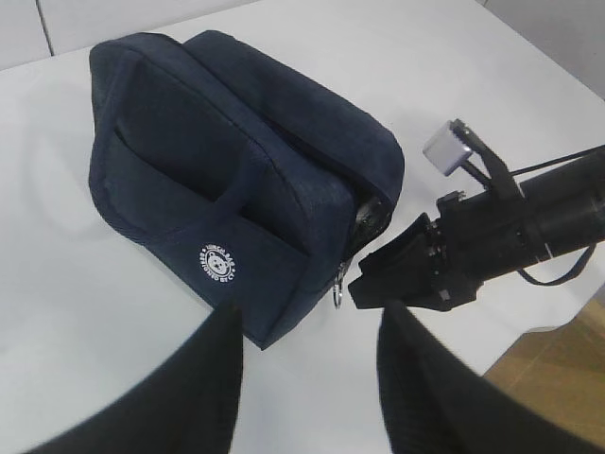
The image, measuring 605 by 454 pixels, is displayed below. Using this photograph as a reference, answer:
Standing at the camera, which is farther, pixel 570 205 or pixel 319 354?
pixel 319 354

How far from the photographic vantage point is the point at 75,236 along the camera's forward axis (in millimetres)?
448

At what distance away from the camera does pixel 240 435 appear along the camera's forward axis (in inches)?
15.26

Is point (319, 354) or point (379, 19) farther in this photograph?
point (379, 19)

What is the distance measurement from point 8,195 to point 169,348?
22.3 centimetres

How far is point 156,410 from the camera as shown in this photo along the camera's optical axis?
0.072 meters

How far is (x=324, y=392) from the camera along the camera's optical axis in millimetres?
418

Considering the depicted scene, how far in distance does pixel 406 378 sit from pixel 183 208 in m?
0.272

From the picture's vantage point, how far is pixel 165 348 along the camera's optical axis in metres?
0.409

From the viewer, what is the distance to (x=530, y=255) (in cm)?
29.1

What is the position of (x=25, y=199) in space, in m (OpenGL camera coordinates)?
(-0.271, 0.012, -0.459)

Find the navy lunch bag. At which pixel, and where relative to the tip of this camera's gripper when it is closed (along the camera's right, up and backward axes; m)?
(217,161), offset (-0.058, 0.065, -0.187)

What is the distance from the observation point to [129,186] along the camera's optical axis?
0.360 metres

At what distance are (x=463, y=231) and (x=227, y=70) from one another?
19.6 centimetres

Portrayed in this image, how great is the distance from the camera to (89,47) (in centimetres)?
58.2

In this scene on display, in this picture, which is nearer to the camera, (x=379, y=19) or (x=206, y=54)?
(x=206, y=54)

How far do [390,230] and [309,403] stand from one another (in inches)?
8.11

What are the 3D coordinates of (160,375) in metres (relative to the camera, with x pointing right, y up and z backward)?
(-0.025, -0.029, -0.084)
